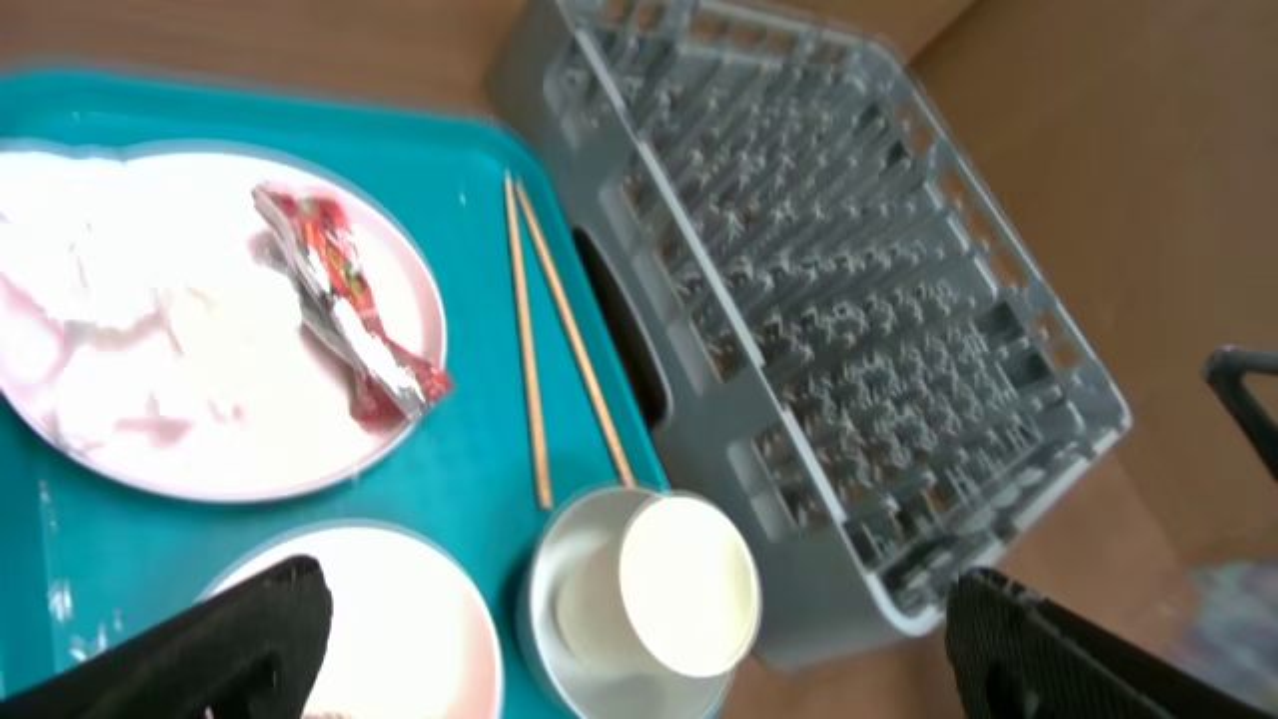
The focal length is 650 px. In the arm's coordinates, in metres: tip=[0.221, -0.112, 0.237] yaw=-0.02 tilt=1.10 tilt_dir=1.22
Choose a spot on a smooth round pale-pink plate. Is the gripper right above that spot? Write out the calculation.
Smooth round pale-pink plate: at (290, 448)
Going straight down, the gripper lands at: (322, 692)
Error right in the image ≈ -0.040 m
Error up in the image ≈ 0.100 m
Image right, in the arm's axes = (cos(yaw), sin(yaw)) = (cos(-0.02), sin(-0.02)) = (1.000, -0.020)
Image up, in the arm's axes = (-sin(yaw), cos(yaw)) = (0.020, 1.000)
Move = error right × image right + error up × image up = -0.040 × (1.000, -0.020) + 0.100 × (0.020, 1.000) = (-0.038, 0.101) m
New position = tip + move = (0.221, -0.112) + (-0.038, 0.101) = (0.183, -0.011) m
Distance to move = √((-0.038)² + 0.101²) = 0.108 m
Lined up (within 0.02 m)? 0.108 ≥ 0.02, so no
